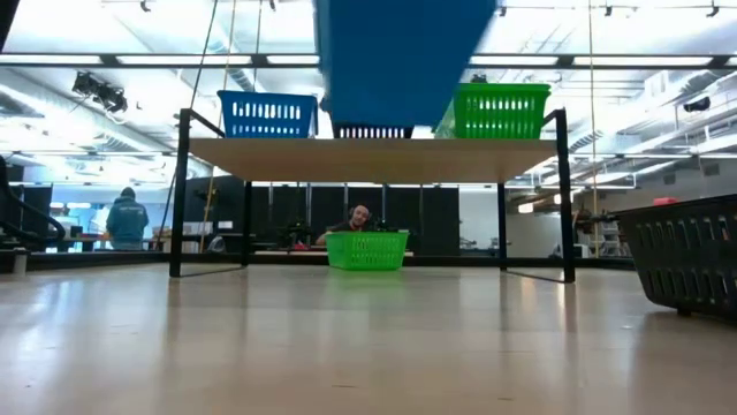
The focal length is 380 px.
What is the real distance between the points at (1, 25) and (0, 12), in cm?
1.2
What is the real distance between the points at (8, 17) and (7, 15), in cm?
0.2
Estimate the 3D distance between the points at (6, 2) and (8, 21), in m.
0.016
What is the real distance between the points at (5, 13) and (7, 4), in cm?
0.9
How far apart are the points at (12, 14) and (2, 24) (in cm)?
1.3
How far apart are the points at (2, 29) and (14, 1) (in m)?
0.028
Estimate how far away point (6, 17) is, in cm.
34.0
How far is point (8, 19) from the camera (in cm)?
34.2
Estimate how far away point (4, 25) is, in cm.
34.2
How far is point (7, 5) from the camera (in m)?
0.336
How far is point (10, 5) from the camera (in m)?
0.338
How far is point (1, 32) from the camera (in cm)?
34.4
